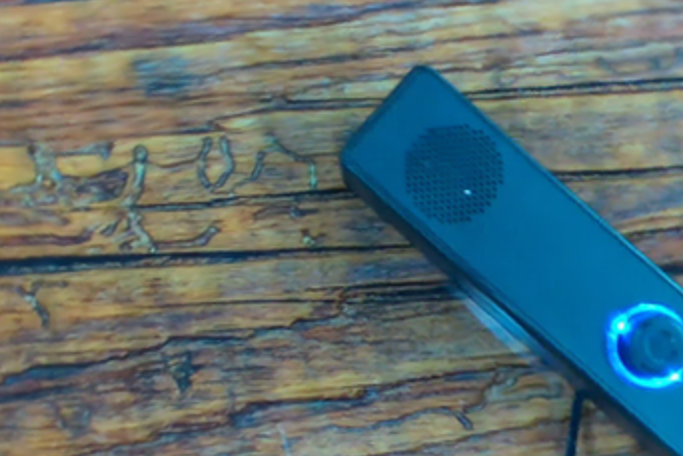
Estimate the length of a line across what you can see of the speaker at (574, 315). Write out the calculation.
Actual span ≈ 6.1 cm
Endpoints: (541, 353), (634, 248)
Apparent span = √((634 - 541)² + (353 - 248)²) = 140 px
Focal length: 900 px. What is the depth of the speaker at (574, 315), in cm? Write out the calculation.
Distance = focal length · actual span / apparent span = 900 · 6.1 / 140 = 39.2 cm
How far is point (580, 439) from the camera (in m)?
0.449
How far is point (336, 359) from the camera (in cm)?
44.7
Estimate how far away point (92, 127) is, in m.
0.445
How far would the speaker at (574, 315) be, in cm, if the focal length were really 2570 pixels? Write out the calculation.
Distance = focal length · actual span / apparent span = 2570 · 6.1 / 140 = 112.0 cm
